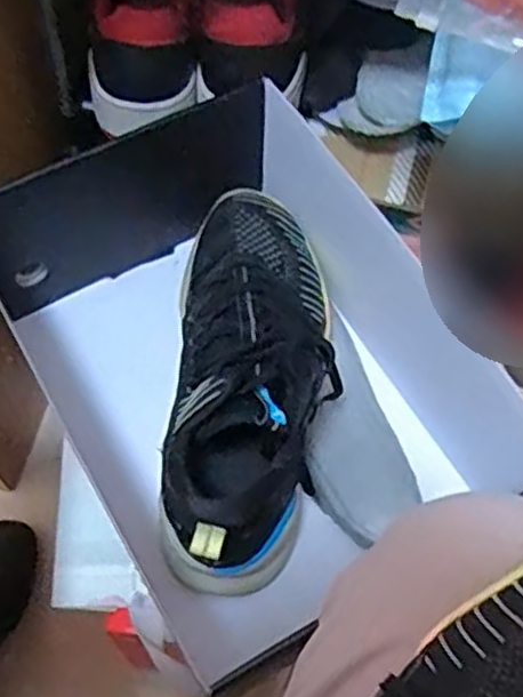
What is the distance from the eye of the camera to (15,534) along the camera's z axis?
712 millimetres

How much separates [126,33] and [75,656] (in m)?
0.54

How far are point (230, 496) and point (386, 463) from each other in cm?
18.2

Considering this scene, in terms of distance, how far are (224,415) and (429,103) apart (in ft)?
0.77

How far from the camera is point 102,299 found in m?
0.61

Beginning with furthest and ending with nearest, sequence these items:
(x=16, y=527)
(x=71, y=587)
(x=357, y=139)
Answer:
(x=16, y=527) → (x=357, y=139) → (x=71, y=587)

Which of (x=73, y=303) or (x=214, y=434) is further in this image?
(x=73, y=303)

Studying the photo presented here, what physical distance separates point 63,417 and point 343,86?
1.169 ft

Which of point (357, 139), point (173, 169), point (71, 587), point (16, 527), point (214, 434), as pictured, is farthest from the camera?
point (16, 527)

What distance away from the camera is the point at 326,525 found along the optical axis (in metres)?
0.53

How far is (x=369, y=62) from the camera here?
669 millimetres

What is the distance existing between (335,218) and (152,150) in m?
0.14

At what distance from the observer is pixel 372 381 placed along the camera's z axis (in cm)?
58.8

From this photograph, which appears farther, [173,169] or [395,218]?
[395,218]

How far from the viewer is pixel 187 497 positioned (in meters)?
0.41

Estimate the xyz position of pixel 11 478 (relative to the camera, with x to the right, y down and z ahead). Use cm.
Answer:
(-24.6, 12.8, 74.6)

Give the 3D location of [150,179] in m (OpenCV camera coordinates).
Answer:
(-0.082, -0.123, 0.571)

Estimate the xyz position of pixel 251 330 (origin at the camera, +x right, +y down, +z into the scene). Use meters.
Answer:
(-0.006, -0.011, 0.499)

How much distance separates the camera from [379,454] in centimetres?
56.1

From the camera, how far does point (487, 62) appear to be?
0.48 metres

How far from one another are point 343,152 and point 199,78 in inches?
5.13

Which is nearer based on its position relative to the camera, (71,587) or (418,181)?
(71,587)

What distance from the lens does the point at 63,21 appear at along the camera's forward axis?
24.06 inches
